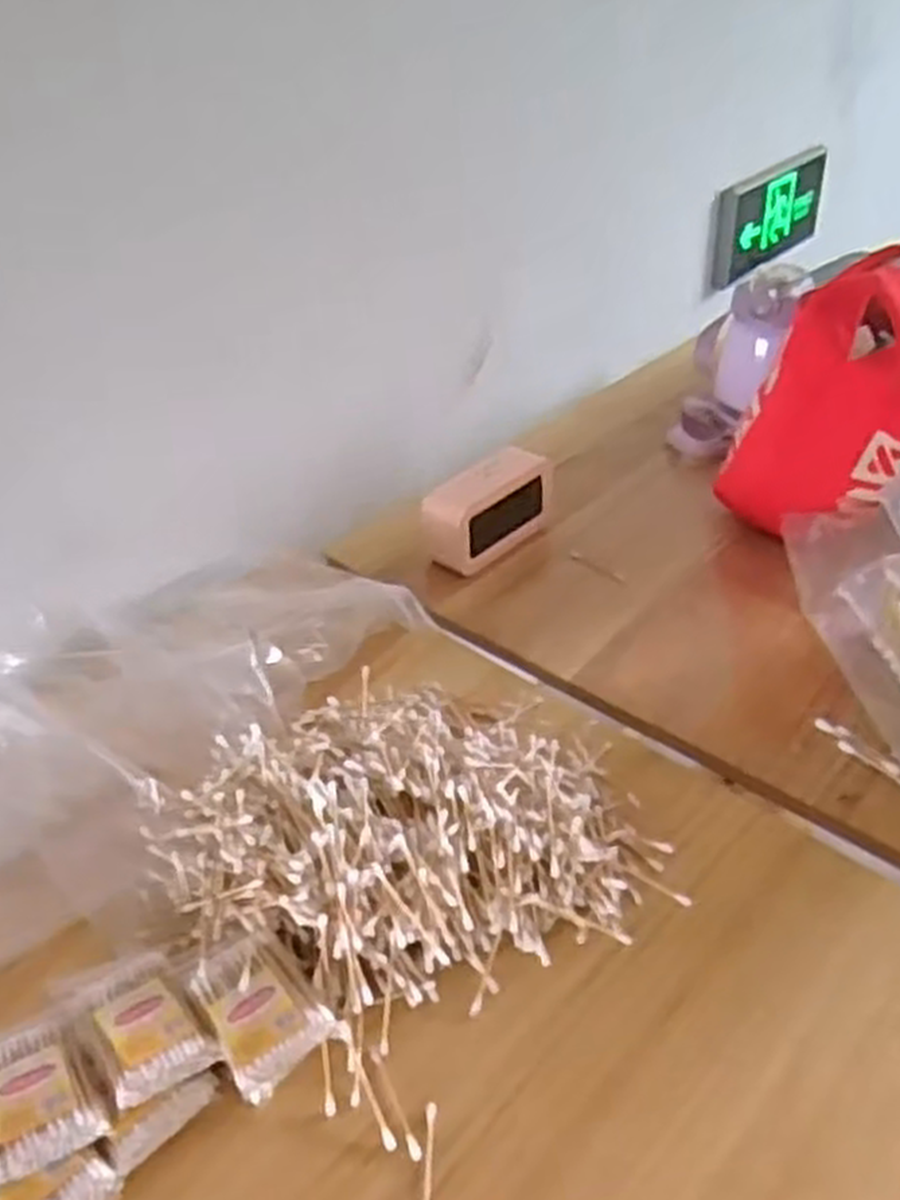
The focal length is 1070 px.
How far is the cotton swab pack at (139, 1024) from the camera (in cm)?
58.6
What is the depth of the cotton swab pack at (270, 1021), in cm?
59.8
